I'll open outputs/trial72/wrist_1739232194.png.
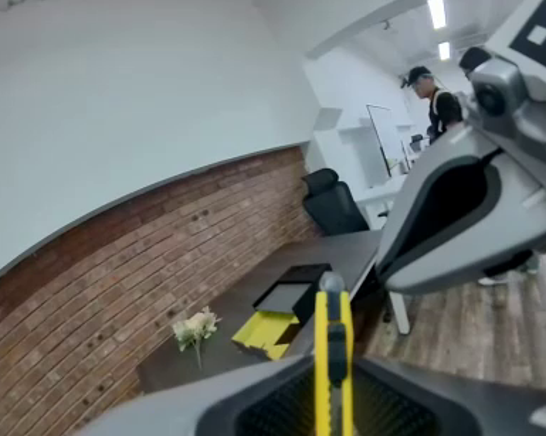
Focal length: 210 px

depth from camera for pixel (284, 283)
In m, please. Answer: 0.78 metres
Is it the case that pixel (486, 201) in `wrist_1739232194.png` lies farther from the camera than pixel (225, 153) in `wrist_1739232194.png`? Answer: No
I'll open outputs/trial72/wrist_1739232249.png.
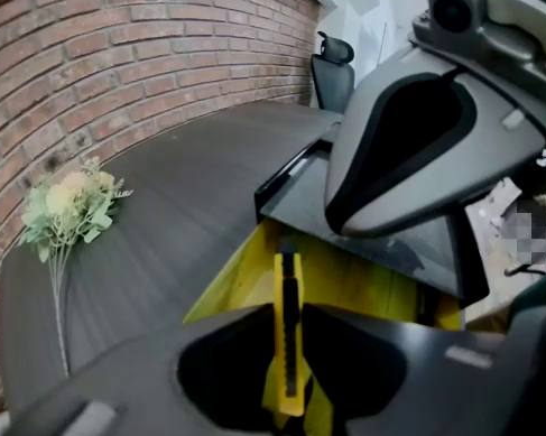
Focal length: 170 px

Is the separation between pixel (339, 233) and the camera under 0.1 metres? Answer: Yes
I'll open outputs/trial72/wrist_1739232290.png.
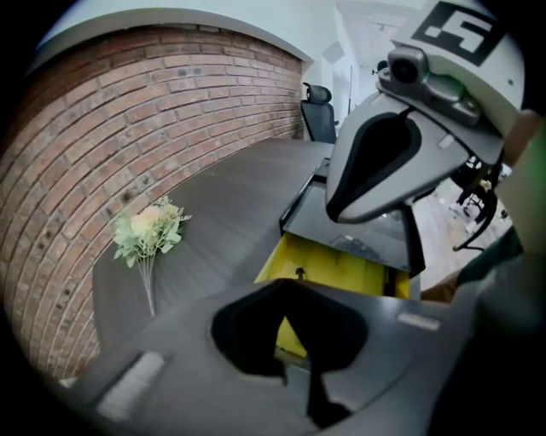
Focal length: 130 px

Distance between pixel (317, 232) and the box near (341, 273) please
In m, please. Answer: 0.08 metres
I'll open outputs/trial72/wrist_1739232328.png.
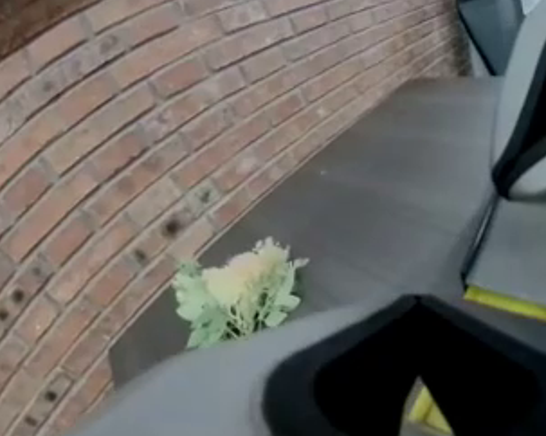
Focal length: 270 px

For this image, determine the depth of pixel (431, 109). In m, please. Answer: 0.59 metres
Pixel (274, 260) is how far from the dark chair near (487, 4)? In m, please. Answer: 1.11 metres
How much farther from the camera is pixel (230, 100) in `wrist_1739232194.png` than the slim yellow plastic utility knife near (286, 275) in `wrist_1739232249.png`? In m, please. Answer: 1.19 metres
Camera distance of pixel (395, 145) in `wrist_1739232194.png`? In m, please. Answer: 2.70 metres
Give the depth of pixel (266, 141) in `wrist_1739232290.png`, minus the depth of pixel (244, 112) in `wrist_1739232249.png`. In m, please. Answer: 0.17 metres
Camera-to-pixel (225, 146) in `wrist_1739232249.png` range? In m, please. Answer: 0.37 metres
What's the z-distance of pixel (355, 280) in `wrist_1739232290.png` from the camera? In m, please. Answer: 0.17 metres
